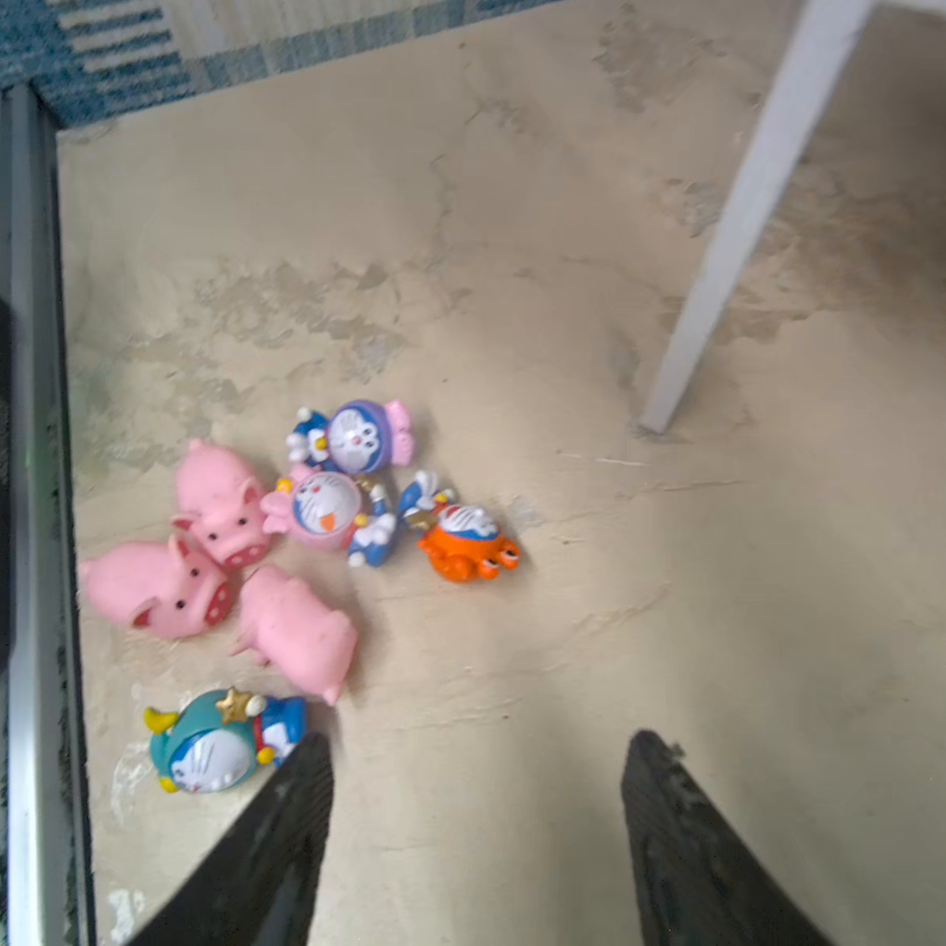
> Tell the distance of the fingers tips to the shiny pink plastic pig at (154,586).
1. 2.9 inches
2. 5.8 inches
2
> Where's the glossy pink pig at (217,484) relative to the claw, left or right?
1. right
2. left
2
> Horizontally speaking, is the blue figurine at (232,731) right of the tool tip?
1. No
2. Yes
1
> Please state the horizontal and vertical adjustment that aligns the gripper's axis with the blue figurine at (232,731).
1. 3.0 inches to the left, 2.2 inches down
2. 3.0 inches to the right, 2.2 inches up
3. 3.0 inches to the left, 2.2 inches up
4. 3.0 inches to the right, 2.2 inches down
1
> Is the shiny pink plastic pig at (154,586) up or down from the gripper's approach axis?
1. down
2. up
1
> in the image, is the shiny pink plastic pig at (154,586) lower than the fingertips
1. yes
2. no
2
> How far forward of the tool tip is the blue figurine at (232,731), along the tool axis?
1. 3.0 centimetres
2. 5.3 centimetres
2
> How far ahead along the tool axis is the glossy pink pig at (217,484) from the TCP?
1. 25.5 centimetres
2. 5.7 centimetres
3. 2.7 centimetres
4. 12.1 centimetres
4
